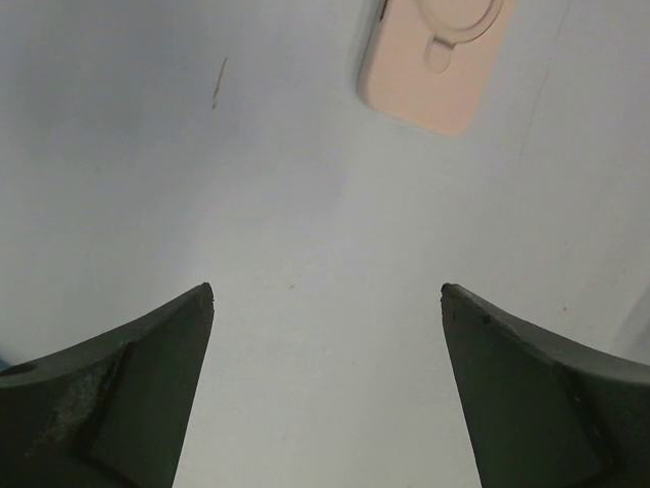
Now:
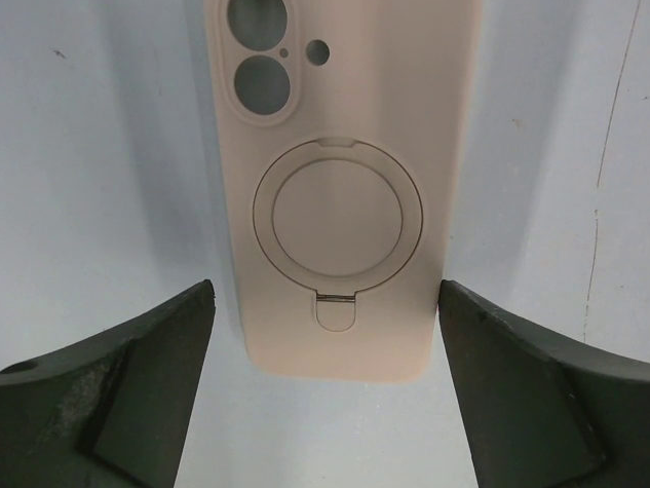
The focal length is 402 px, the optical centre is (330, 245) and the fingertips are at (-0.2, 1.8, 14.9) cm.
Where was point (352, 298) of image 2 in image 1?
[452, 47]
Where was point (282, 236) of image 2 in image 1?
out of view
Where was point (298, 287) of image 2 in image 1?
[425, 28]
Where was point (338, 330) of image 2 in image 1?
[435, 72]
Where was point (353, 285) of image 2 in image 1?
[457, 37]
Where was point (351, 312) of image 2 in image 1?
[447, 60]
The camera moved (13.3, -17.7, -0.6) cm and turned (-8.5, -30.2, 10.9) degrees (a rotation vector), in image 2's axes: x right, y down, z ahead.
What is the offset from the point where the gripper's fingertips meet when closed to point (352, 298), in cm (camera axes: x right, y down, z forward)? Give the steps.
Same point in image 1: (452, 47)
Lens distortion: small
Corrected for the turn = (452, 47) rotated by (8.5, 30.2, -10.9) degrees = (720, -192)
Parallax in y = -192 - 298 = -490 px
Pixels from centre = -192 - 245 = -437 px
Depth = (focal length * move down - pixels from centre * move ahead) / parallax = (402 * (-17.7) - (-437) * (-0.6)) / (-490) = (-7115.4 - 262.2) / (-490) = -7377.6 / (-490) = 15.1 cm
Right of the camera = (x - centre x) * depth / focal length = (352 - 330) * 15.1 / 402 = 0.8 cm
Down from the camera = (y - centre y) * depth / focal length = (298 - 245) * 15.1 / 402 = 2.0 cm
Offset = (right, down, depth) - fingertips = (0.8, 2.0, 15.1) - (-0.2, 1.8, 14.9) = (1.0, 0.2, 0.2) cm
Between the fingers? yes
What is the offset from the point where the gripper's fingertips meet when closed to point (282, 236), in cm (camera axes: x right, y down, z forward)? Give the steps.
Same point in image 1: out of view, so can't triangulate
Estimated depth: about 14.1 cm
Right of the camera = (x - centre x) * depth / focal length = (282 - 330) * 14.1 / 402 = -1.7 cm
Down from the camera = (y - centre y) * depth / focal length = (236 - 245) * 14.1 / 402 = -0.3 cm
Offset = (right, down, depth) - fingertips = (-1.7, -0.3, 14.1) - (-0.2, 1.8, 14.9) = (-1.5, -2.1, -0.8) cm
Between the fingers? no
